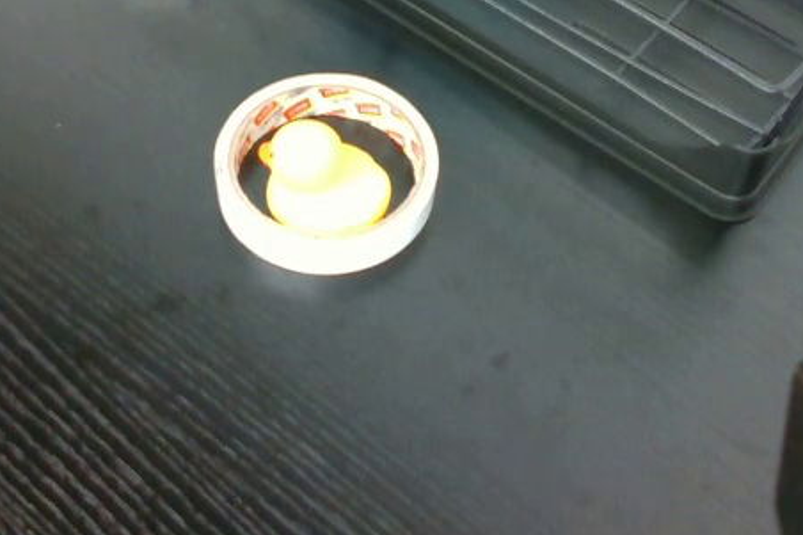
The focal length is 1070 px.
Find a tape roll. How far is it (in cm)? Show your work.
Location: (333, 95)
Endpoints: (215, 174), (437, 174)
Size in pixels = 437 - 215 = 222 px
True size ≈ 9.2 cm
Distance from the camera = focal length · true size / size in pixels = 1070 · 9.2 / 222 = 44.3 cm
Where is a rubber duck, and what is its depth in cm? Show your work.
Location: (329, 189)
Endpoints: (271, 136), (363, 228)
Size in pixels = √((363 - 271)² + (228 - 136)²) = 130 px
True size ≈ 5.2 cm
Distance from the camera = focal length · true size / size in pixels = 1070 · 5.2 / 130 = 42.8 cm
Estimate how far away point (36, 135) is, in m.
0.469
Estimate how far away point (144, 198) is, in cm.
45.5
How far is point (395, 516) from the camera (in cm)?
38.2
